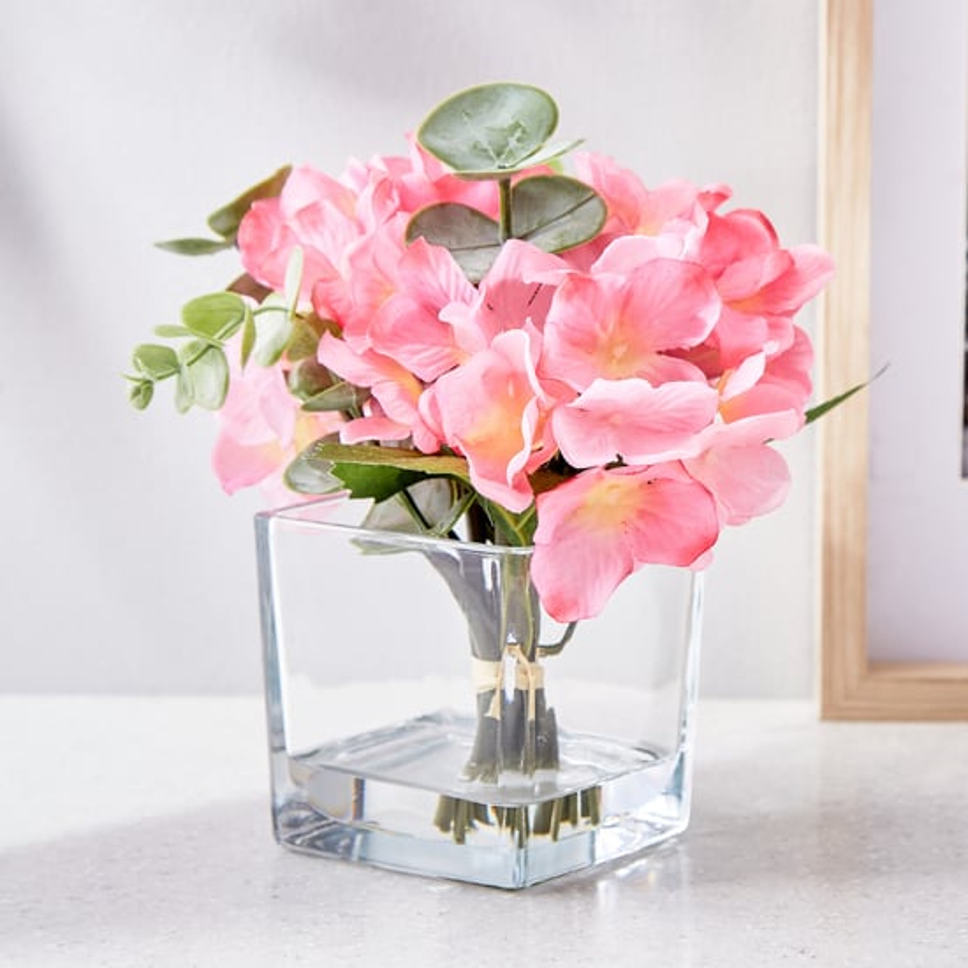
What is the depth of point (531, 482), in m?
0.597
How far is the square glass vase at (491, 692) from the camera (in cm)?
66.1
